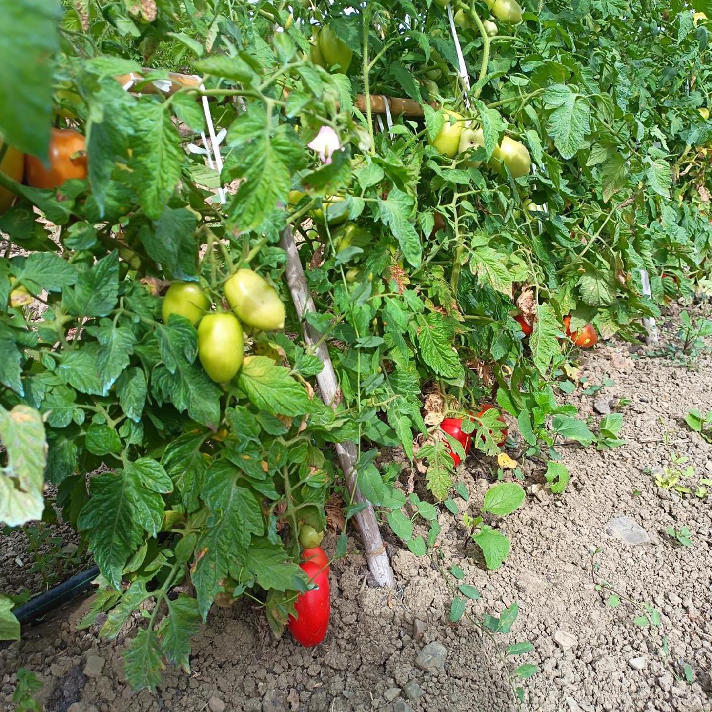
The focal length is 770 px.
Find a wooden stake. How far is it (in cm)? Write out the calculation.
Pixel: (332, 399)
Edges: (285, 230), (385, 584)
Size in pixels = √((385 − 285)² + (584 − 230)²) = 368 px
True size ≈ 38.1 cm
Distance from the camera = focal length × true size ÷ size in pixels = 770 × 38.1 ÷ 368 = 79.7 cm
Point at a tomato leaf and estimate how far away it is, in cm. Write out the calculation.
Pixel: (123, 513)
Edges: (97, 565), (150, 458)
Size in pixels = √((150 − 97)² + (565 − 458)²) = 119 px
True size ≈ 9.3 cm
Distance from the camera = focal length × true size ÷ size in pixels = 770 × 9.3 ÷ 119 = 60.2 cm
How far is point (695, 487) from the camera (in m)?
0.998
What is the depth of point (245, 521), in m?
0.650
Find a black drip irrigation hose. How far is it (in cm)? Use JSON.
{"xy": [19, 613], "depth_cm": 78.1}
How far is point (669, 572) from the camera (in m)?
0.879
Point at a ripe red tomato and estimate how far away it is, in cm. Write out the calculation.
Pixel: (313, 601)
Edges: (307, 645), (318, 547)
Size in pixels = √((318 − 307)² + (645 − 547)²) = 99 px
True size ≈ 9.8 cm
Distance from the camera = focal length × true size ÷ size in pixels = 770 × 9.8 ÷ 99 = 76.2 cm
